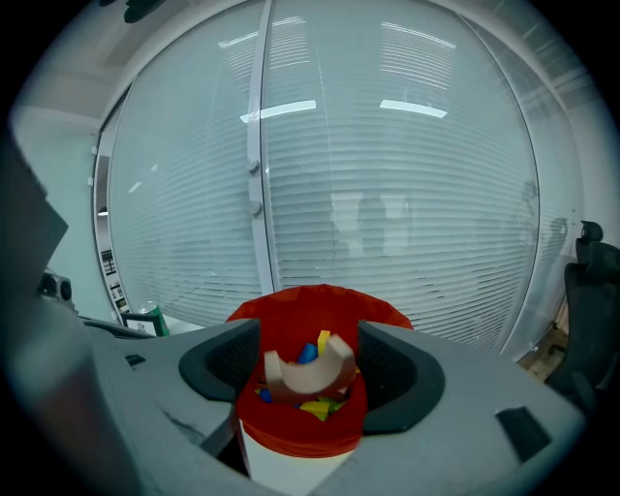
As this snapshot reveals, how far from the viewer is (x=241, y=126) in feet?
0.96

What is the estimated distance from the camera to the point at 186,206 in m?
0.35

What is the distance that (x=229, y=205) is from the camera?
0.33 m

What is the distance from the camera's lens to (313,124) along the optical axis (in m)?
0.28

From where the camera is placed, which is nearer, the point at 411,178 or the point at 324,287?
the point at 324,287

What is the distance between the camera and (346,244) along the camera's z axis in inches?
12.53

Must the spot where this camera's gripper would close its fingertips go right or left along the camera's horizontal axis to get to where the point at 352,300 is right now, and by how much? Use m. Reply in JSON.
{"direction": "right", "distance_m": 0.061}

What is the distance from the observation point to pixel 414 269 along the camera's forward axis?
309 mm

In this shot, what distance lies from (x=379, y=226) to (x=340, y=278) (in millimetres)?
148

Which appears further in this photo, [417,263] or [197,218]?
[197,218]

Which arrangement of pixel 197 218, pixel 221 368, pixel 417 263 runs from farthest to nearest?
1. pixel 197 218
2. pixel 417 263
3. pixel 221 368

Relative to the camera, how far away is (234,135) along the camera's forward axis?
0.981 feet

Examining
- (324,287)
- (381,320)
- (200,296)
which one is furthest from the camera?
(200,296)

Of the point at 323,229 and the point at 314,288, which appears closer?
the point at 314,288

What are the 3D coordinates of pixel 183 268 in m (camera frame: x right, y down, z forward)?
(-0.415, 0.076, 0.390)

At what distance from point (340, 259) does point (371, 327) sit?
0.838ft

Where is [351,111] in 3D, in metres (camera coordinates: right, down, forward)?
(0.095, -0.309, 0.260)

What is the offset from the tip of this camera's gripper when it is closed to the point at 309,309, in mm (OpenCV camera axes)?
(7, 37, 91)

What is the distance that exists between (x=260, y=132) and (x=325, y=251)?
0.32 m

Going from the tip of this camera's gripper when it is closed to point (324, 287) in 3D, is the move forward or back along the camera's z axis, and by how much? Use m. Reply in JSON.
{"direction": "forward", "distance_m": 0.092}

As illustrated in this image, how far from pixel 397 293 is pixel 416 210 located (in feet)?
0.67

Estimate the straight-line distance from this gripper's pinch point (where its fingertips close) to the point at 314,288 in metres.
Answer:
0.09

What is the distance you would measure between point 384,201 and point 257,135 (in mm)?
324

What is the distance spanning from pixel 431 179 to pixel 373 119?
194mm

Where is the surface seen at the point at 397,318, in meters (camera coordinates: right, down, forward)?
(0.082, 0.068, 0.117)

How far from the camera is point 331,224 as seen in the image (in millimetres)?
314

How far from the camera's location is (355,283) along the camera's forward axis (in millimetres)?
331
